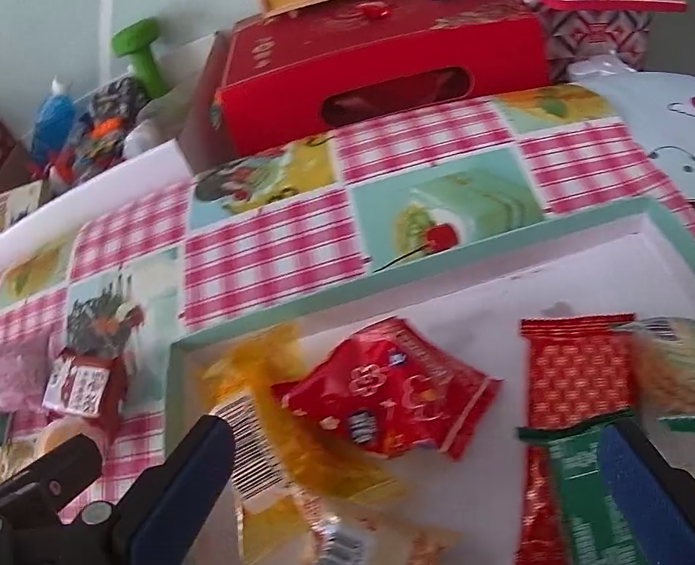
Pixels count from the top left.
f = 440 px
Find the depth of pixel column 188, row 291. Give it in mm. 293
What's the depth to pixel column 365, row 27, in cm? 41.1
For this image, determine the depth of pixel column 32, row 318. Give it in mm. 322
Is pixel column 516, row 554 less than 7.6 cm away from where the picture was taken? no
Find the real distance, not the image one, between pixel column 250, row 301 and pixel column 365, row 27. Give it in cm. 31.7
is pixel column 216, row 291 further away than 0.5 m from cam no
